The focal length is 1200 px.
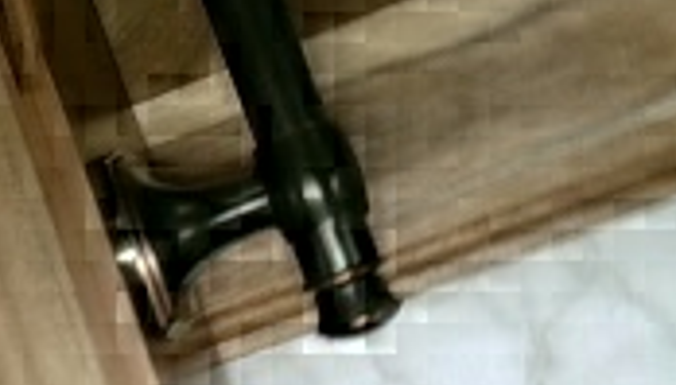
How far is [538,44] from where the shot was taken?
393 mm

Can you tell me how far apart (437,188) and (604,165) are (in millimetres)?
55

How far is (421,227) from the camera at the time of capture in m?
0.39

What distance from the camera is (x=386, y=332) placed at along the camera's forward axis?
40.2 cm

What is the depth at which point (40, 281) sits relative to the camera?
380mm

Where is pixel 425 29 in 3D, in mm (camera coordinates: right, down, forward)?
(29, -54, 394)

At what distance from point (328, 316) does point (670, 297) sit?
0.14 metres

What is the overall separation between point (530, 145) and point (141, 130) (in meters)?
0.13

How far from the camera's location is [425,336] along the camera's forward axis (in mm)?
402

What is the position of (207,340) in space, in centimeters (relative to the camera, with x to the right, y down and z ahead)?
(-4.1, 4.7, 38.6)

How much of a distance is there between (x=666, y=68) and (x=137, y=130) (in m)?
0.17

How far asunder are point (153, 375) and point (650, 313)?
181 millimetres

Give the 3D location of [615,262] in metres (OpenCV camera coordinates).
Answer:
(0.091, 0.023, 0.400)

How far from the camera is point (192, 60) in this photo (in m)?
0.39

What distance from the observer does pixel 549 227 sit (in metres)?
0.39

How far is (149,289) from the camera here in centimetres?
30.5

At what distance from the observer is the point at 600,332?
400 millimetres

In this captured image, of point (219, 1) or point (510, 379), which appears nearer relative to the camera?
point (219, 1)

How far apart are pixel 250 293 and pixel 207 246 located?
71mm
